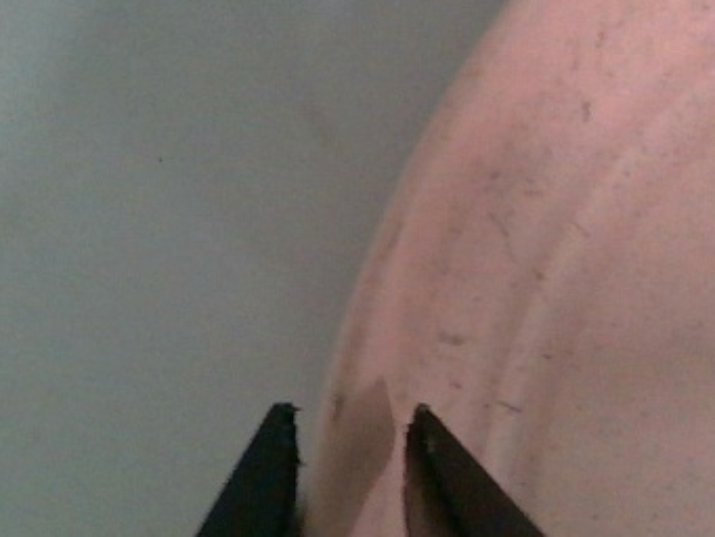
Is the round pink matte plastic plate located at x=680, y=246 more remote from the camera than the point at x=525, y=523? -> Yep.
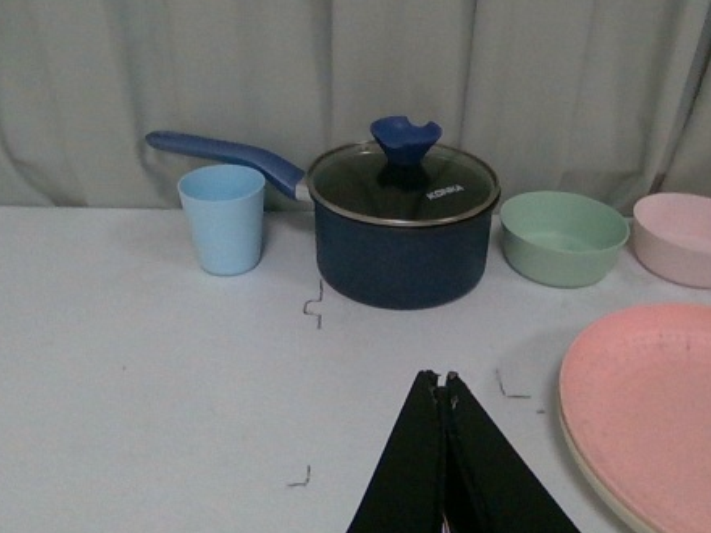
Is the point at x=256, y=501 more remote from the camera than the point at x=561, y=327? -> Nope.
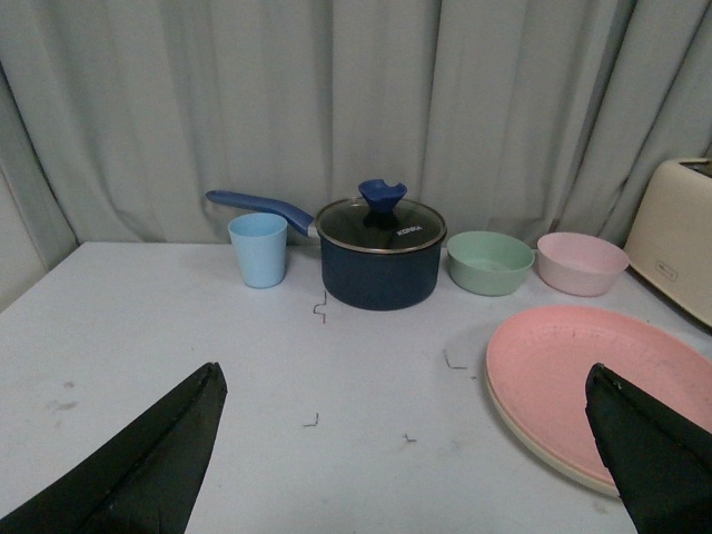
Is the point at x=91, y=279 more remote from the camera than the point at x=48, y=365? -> Yep.
